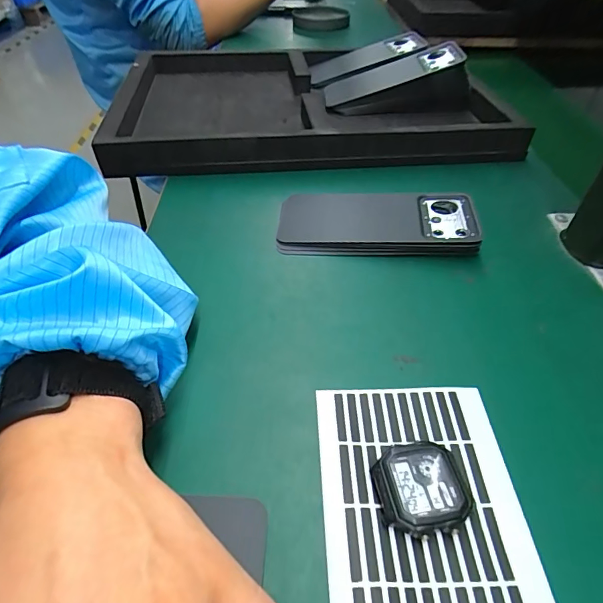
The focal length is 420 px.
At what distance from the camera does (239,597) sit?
14.1cm

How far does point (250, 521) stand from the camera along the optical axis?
0.196 meters

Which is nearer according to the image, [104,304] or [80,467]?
[80,467]

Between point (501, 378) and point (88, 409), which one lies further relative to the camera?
point (501, 378)

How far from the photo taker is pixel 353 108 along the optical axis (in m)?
0.498

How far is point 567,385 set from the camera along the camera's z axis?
0.814ft

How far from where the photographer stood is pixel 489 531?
0.192m

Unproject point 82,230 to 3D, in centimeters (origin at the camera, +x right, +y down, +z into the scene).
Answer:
(-12.9, -4.2, 24.7)

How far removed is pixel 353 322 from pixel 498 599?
0.529 ft

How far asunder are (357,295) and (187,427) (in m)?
0.144

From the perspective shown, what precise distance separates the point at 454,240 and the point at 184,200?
0.786 feet

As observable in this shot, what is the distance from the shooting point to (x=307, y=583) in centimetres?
17.8

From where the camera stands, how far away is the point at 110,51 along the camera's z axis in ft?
2.598

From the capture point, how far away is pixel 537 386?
0.247 m

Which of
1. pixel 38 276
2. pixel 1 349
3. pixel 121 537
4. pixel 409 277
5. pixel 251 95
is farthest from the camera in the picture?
pixel 251 95

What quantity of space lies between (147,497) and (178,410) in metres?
0.080

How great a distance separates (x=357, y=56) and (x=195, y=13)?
13.42 inches

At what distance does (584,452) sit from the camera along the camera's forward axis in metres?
0.220

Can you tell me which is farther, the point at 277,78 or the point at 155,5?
the point at 155,5

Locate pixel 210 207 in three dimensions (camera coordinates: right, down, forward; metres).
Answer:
(-0.082, -0.085, 0.382)

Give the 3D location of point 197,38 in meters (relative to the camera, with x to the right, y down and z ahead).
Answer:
(-0.186, -0.470, 0.750)

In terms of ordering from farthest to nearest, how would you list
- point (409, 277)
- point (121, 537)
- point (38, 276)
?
1. point (409, 277)
2. point (38, 276)
3. point (121, 537)

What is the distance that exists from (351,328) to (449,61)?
1.182ft
